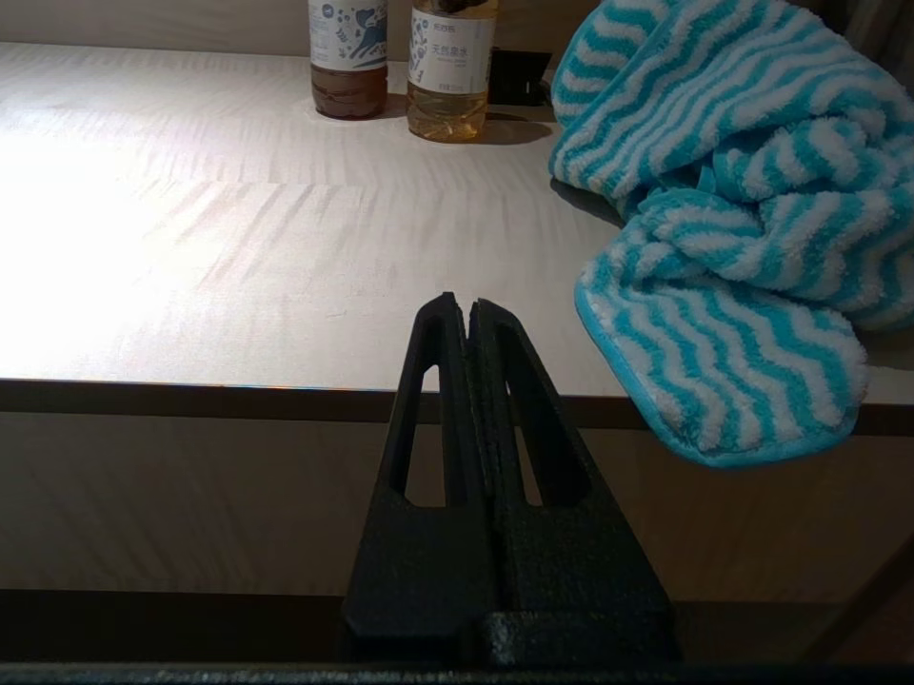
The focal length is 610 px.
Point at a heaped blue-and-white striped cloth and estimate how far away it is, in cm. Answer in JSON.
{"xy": [744, 129], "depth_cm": 31.1}
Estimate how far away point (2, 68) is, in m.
0.589
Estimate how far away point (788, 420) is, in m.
0.263
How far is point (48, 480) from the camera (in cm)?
29.3
